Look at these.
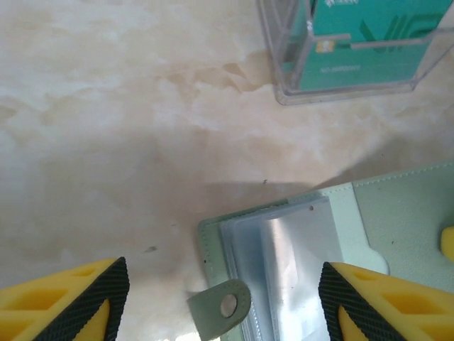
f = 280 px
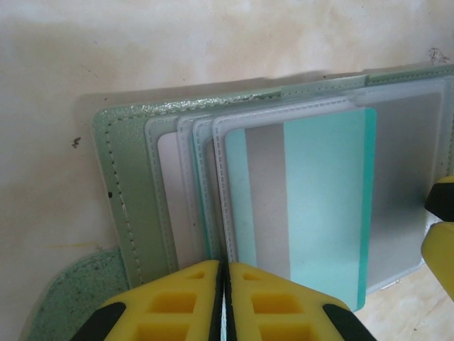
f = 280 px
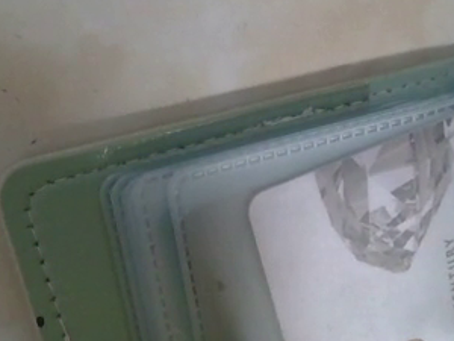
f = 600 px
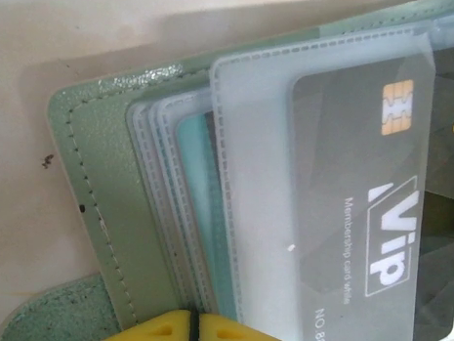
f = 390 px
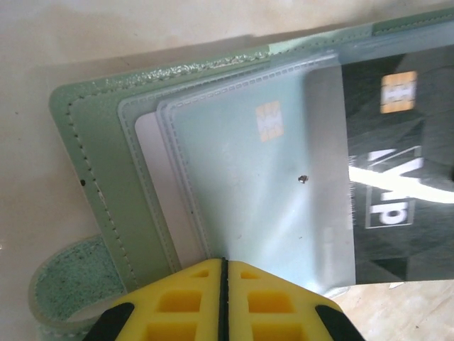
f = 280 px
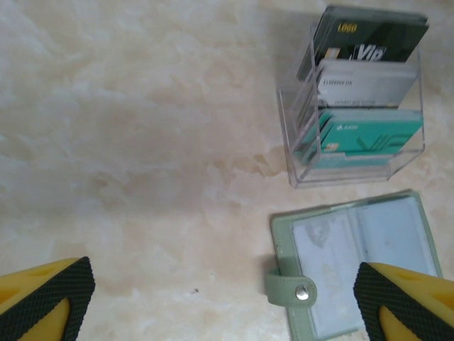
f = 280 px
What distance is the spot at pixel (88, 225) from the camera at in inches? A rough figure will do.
8 in
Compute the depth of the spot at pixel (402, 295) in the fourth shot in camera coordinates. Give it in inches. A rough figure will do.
4 in
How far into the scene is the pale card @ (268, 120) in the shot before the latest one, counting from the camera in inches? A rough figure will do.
3 in
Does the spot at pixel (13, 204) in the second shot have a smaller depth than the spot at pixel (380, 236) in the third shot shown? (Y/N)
Y
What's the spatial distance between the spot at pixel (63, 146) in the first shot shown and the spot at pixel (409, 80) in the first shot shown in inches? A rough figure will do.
9 in
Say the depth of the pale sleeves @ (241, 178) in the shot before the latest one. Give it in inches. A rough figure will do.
3 in
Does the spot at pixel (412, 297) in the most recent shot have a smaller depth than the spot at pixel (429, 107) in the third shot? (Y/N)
Y
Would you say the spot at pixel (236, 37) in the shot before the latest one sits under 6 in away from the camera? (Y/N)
Y
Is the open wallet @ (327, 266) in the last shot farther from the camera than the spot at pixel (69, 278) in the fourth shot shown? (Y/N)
Y
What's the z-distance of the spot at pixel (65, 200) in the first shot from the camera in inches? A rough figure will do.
6 in
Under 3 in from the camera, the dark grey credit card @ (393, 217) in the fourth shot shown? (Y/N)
N
